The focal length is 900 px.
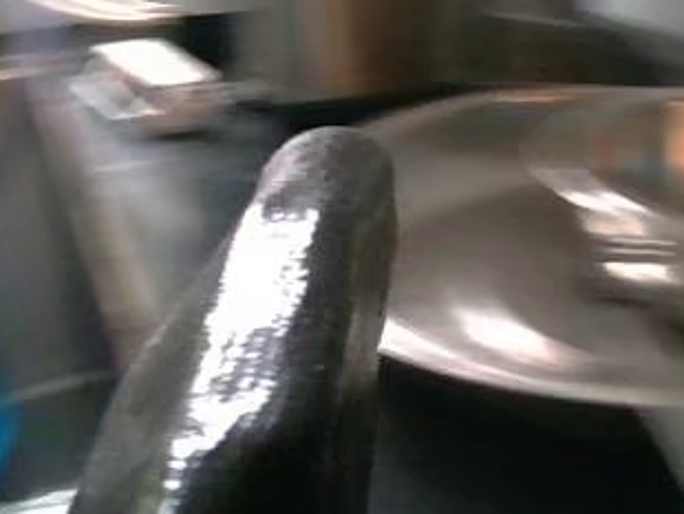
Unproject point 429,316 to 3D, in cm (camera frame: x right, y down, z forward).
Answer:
(2.3, 1.5, 23.2)

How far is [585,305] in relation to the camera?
234 mm

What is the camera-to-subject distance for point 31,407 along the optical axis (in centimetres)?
57.5

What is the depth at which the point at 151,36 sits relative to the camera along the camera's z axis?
49.4 centimetres

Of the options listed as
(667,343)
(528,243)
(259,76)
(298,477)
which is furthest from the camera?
(259,76)

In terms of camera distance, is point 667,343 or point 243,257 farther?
point 667,343

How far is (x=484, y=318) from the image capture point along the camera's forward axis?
0.233 meters

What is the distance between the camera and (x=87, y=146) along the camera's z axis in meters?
0.384

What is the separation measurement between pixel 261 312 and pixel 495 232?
0.688 ft

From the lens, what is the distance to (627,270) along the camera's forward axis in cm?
23.0

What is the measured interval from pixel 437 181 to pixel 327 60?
122 millimetres

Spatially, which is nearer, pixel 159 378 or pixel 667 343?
pixel 159 378

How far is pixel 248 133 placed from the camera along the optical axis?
1.256 ft

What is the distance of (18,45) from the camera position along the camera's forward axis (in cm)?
52.1

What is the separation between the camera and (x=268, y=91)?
0.410 m

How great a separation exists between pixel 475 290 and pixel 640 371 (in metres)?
0.054

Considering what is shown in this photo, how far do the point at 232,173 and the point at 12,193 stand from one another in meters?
0.250

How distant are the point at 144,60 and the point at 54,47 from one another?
0.367ft

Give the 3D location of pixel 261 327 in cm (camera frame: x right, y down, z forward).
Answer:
(-0.6, 0.5, 6.4)

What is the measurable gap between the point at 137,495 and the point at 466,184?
0.778 ft

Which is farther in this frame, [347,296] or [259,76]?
[259,76]

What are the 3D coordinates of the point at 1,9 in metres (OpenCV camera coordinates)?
(-0.199, -0.145, 0.516)

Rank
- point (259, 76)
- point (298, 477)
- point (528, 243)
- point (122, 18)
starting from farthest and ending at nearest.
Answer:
point (122, 18) → point (259, 76) → point (528, 243) → point (298, 477)
